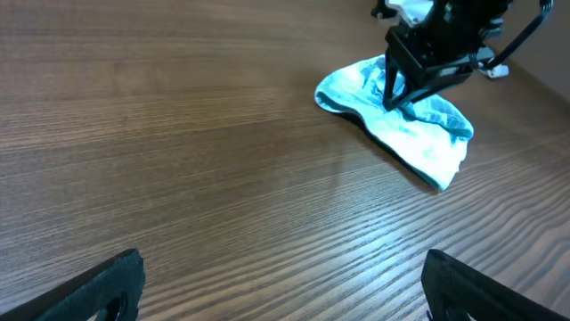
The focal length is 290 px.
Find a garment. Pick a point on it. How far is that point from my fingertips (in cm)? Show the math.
Where the fingertips would meet: pixel (282, 263), depth ≈ 9.5 cm
Garment: pixel (424, 129), depth ≈ 36.7 cm
Forward = object depth − fingertip depth = 36.7 − 9.5 = 27.2 cm
Right of the fingertips ≈ 17.8 cm
Down from the fingertips ≈ -7.4 cm
Total distance = √(forward² + right² + down²) = √(27.2² + 17.8² + (-7.4)²) = 33.3 cm
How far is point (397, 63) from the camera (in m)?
0.309
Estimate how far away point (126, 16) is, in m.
0.334
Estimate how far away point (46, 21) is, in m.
0.285
